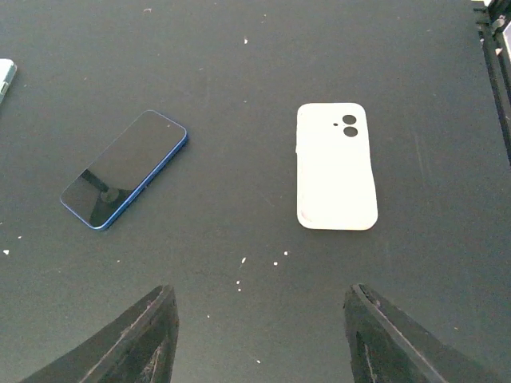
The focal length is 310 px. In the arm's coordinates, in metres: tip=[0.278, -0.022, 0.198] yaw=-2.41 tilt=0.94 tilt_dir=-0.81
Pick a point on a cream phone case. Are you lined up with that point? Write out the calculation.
Cream phone case: at (336, 195)
Where the gripper would land if lowered vertically: (268, 337)
Error right in the image ≈ 0.069 m
Error up in the image ≈ 0.130 m
Image right, in the arm's axes = (cos(yaw), sin(yaw)) = (cos(-2.41), sin(-2.41)) = (-0.744, -0.668)
Image up, in the arm's axes = (-sin(yaw), cos(yaw)) = (0.668, -0.744)
Move = error right * image right + error up * image up = 0.069 * (-0.744, -0.668) + 0.130 * (0.668, -0.744) = (0.036, -0.143) m
Target = tip + move = (0.278, -0.022) + (0.036, -0.143) = (0.314, -0.165) m
Distance to move = sqrt(0.036^2 + (-0.143)^2) = 0.147 m
Lined up (within 0.02 m)? 0.147 >= 0.02, so no
